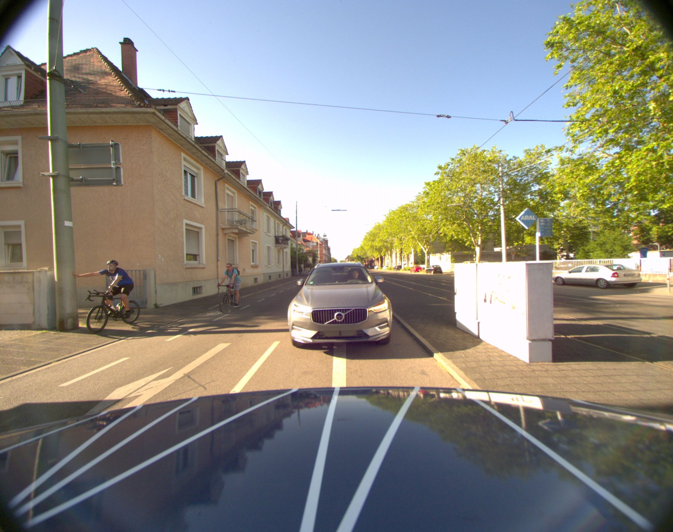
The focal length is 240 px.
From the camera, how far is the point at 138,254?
9.25 m

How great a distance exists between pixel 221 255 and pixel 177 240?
3994 millimetres

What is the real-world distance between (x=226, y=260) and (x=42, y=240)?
738 cm

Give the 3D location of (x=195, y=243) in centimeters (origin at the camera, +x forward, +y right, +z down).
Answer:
(1219, -735, -131)

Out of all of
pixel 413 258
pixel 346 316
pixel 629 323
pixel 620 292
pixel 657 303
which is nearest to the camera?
pixel 346 316

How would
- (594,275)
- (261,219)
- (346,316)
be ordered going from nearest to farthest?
(346,316) → (594,275) → (261,219)

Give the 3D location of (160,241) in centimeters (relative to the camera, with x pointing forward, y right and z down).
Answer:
(960, -722, -110)

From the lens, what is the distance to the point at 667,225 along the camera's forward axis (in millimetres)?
35714

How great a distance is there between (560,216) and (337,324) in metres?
55.5

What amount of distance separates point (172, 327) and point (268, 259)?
1738 cm

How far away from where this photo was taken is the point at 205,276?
12722 millimetres

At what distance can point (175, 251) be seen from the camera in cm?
1047

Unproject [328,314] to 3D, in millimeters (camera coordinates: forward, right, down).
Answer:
(3823, -150, 736)

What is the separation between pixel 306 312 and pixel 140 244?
901 centimetres

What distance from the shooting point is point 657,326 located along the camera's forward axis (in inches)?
213

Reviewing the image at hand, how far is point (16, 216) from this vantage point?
921 centimetres

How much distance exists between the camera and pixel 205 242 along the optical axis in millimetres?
12820

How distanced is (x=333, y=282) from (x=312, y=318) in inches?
138

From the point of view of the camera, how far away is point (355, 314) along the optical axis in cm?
382

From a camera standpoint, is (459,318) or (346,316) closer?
(346,316)

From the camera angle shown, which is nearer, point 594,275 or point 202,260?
point 202,260

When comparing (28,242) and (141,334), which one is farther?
(28,242)

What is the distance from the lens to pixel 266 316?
8472 millimetres
